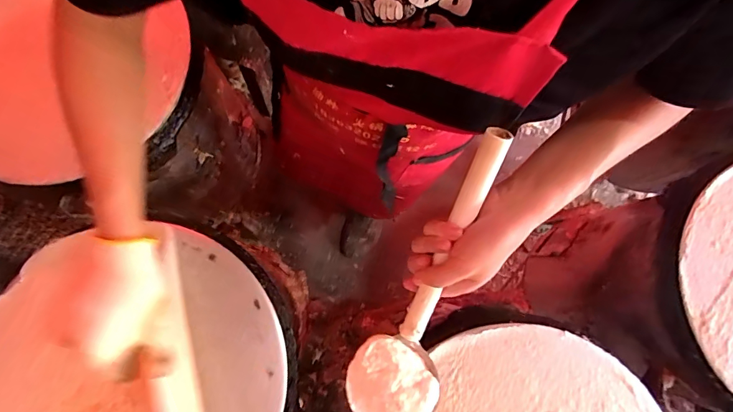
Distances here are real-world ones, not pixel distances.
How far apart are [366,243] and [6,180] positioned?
0.963 m

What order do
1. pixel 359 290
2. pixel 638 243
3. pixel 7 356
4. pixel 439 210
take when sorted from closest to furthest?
pixel 7 356 < pixel 638 243 < pixel 359 290 < pixel 439 210

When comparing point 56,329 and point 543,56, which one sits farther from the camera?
point 56,329

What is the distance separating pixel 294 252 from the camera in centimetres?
138.3

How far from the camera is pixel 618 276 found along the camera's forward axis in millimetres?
706

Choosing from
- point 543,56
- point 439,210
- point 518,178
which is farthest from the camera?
point 439,210

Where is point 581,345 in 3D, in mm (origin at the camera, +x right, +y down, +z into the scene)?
(262, 170, 529)

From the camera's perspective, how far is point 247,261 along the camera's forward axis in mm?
541

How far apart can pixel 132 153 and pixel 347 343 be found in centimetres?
76.5

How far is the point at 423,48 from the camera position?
27.7cm

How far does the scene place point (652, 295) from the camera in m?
0.613

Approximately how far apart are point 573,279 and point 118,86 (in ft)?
2.685

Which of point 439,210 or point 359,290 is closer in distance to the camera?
point 359,290

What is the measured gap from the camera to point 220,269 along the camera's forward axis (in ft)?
1.730

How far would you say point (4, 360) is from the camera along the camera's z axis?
1.591 ft

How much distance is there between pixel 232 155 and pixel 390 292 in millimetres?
715

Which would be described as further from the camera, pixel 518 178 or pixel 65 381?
pixel 65 381

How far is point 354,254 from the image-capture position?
1.336 m

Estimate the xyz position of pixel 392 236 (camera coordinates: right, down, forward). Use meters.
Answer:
(0.085, 0.103, 1.456)

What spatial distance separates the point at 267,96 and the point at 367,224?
20.73 inches

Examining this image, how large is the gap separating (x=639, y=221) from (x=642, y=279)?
12.3 cm

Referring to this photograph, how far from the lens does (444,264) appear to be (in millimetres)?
362

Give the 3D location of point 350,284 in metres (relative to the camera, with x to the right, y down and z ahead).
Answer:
(-0.054, 0.256, 1.377)
